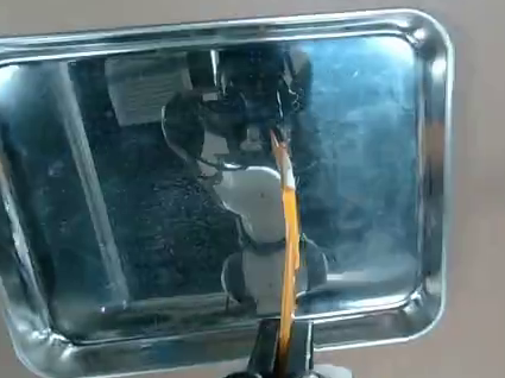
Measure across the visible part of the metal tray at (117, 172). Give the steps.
Physical size ~ 20.5 cm
Edge pixels: (189, 24), (216, 360)
Size in the image = sqrt((216 - 189)**2 + (360 - 24)**2) = 337 px
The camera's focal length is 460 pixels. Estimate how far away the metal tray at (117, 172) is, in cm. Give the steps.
Depth = focal length * physical size / size in the image = 460 * 20.5 / 337 = 28.0 cm
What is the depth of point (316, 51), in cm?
25.7
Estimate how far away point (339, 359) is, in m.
0.326
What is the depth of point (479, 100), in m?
0.278
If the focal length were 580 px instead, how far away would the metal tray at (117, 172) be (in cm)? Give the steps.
Depth = focal length * physical size / size in the image = 580 * 20.5 / 337 = 35.3 cm
